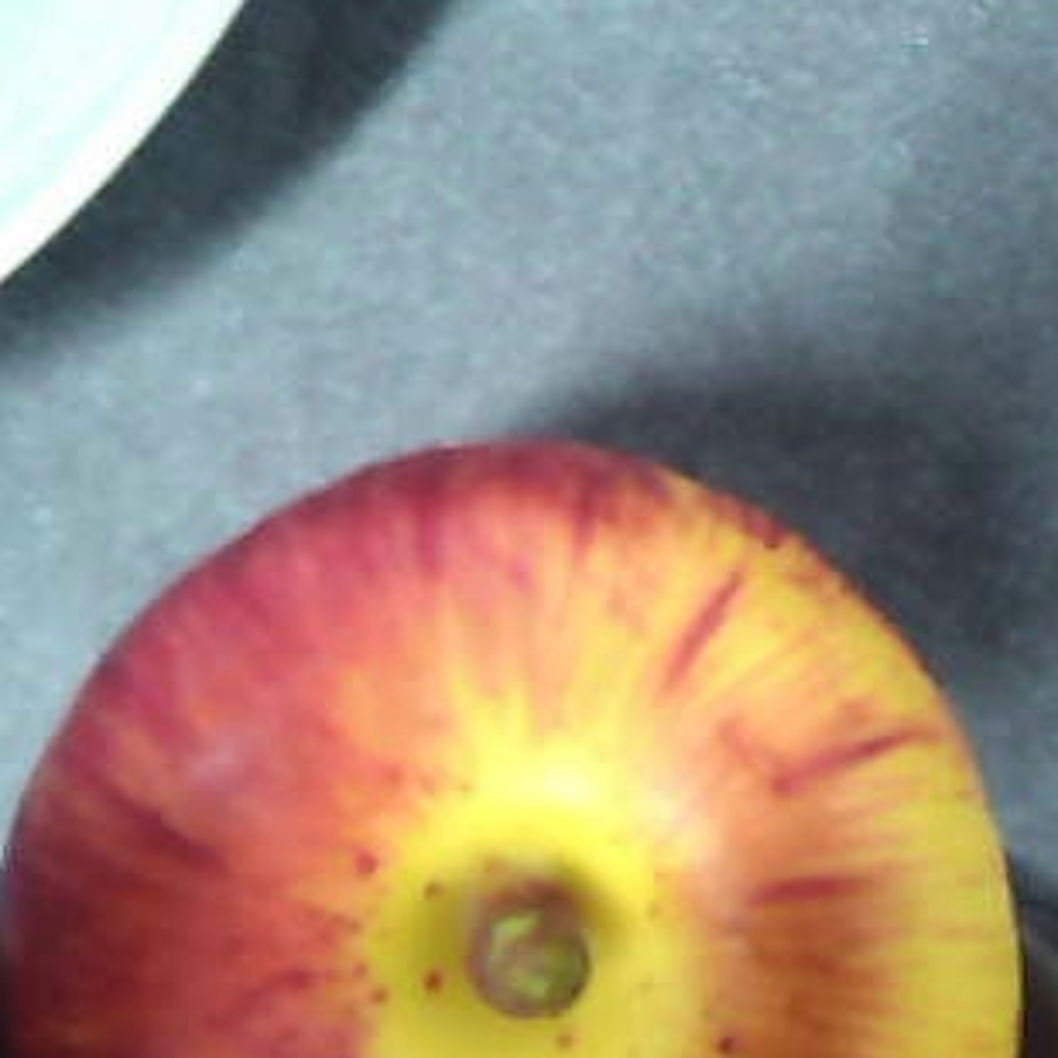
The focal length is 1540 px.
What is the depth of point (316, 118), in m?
0.154
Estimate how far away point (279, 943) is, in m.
0.092
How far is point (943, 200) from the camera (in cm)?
14.8
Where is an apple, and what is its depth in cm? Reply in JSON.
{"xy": [508, 871], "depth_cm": 9.2}
